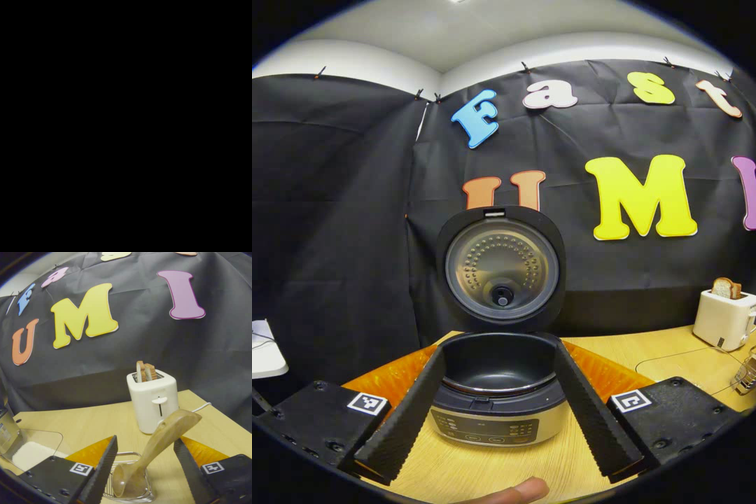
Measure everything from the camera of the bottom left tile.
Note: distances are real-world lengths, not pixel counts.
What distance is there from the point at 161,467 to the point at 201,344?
0.515 m

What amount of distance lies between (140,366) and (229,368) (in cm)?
40.7

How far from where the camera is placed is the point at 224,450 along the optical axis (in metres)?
0.177

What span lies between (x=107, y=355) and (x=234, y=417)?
693mm

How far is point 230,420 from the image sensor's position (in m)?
0.272

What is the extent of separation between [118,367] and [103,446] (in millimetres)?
437

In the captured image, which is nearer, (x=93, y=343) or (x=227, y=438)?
(x=227, y=438)

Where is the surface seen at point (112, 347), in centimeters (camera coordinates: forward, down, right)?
(50.9, -14.4, -5.6)

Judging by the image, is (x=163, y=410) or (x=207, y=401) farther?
(x=207, y=401)

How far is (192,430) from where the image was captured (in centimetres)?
29.2

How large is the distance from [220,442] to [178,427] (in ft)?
0.801

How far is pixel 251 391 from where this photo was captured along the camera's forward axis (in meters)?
0.365

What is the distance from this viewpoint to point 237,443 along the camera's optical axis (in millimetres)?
175

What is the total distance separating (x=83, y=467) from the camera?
6.5cm

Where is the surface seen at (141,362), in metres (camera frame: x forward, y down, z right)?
(0.423, -0.061, 0.049)

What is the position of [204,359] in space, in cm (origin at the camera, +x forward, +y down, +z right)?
(47.4, -10.2, 33.3)

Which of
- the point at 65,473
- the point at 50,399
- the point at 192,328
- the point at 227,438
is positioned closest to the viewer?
the point at 65,473

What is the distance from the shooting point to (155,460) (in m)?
0.219

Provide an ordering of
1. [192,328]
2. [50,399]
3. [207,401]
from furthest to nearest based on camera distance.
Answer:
[50,399] → [207,401] → [192,328]

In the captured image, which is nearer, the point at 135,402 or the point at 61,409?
the point at 135,402

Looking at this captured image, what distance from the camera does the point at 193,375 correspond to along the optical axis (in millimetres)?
524

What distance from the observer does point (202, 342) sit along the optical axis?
44.7cm

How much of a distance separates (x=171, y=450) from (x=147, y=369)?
0.268 meters
